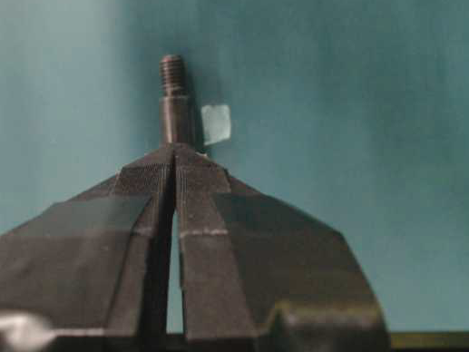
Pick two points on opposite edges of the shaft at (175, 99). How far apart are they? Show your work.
Physical size ≈ 1.3 cm
Edge pixels: (159, 101), (189, 99)
Apparent size = √((189 - 159)² + (101 - 99)²) = 30 px
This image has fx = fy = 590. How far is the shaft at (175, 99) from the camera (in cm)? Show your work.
Distance from the camera = focal length × physical size / apparent size = 590 × 1.3 / 30 = 25.6 cm
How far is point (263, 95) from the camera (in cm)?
26.1
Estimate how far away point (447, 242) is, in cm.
25.9
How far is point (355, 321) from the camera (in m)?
0.078
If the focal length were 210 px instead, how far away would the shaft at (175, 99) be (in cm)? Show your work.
Distance from the camera = focal length × physical size / apparent size = 210 × 1.3 / 30 = 9.1 cm
